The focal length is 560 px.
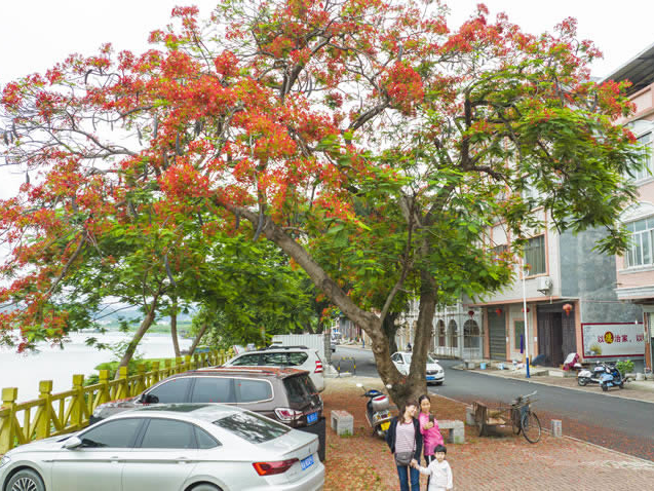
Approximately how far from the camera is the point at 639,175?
24126 millimetres

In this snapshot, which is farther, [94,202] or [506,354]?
[506,354]

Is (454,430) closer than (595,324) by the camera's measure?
Yes

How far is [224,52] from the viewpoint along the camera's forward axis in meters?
11.9

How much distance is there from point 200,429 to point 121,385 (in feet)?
27.6

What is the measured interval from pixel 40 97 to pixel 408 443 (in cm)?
969

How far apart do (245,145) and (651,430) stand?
11997 mm

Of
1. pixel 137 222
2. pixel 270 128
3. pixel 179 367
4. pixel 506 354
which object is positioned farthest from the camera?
pixel 506 354

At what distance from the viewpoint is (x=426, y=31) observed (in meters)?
13.7

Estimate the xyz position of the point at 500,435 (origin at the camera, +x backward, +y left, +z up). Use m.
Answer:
(-12.56, -3.99, -4.35)

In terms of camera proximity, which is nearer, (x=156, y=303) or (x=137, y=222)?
(x=137, y=222)

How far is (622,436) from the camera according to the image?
12.9m

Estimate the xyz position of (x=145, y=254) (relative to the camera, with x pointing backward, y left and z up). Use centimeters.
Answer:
(-1327, 425, -20)

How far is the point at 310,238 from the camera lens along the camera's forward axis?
1299cm

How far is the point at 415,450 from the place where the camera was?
7.19 m

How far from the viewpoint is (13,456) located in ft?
24.2

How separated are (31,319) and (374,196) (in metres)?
6.62

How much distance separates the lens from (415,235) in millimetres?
11758

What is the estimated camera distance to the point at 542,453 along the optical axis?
10.9 metres

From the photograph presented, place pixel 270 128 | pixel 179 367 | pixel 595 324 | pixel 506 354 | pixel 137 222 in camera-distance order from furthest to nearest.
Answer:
pixel 506 354, pixel 595 324, pixel 179 367, pixel 137 222, pixel 270 128

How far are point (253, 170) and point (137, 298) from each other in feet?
22.9

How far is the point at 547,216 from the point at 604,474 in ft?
83.0

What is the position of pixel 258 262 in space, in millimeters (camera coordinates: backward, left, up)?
(-16259, 1985, -492)
